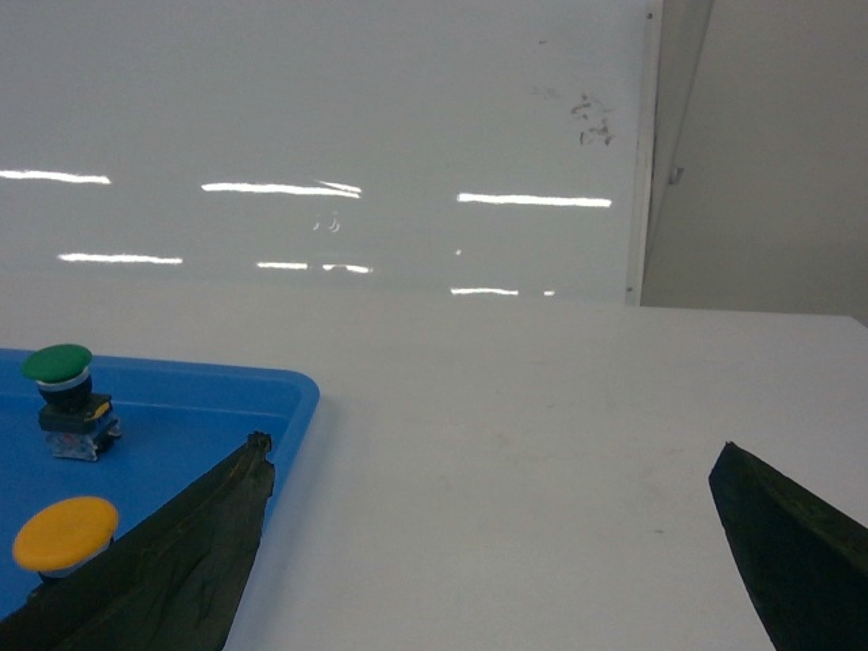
Question: Please state the horizontal and vertical adjustment that aligns the gripper's axis with the yellow button at (68, 532).
A) 0.17m left; 0.12m up
B) 0.17m right; 0.12m up
C) 0.17m left; 0.12m down
D) 0.17m right; 0.12m down
Answer: C

Question: Please estimate how far the yellow button at (68, 532) lies ahead of the gripper tips along its pointing axis.
A) 0.04m
B) 0.09m
Answer: B

Question: State the distance between the gripper fingertips and the green button at (58, 362).
A) 0.35m
B) 0.20m
Answer: A

